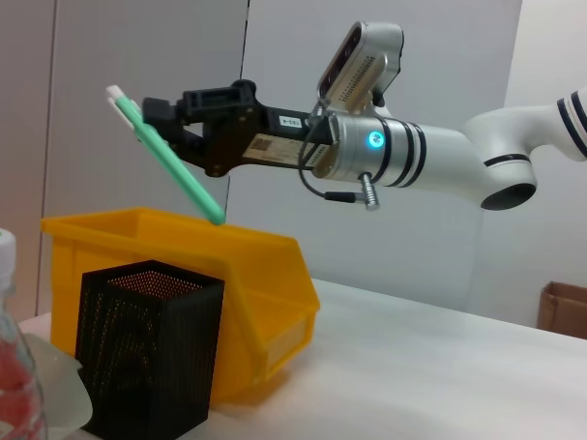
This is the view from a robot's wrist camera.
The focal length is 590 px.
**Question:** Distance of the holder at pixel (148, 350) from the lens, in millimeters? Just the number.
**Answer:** 379

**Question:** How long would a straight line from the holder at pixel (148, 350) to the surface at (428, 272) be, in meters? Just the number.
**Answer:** 0.588

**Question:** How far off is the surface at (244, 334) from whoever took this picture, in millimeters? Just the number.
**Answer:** 444

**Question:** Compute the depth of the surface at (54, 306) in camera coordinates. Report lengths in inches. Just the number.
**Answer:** 20.5

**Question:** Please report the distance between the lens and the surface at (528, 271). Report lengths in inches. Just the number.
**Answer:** 108.8

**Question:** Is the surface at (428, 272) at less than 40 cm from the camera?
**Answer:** No

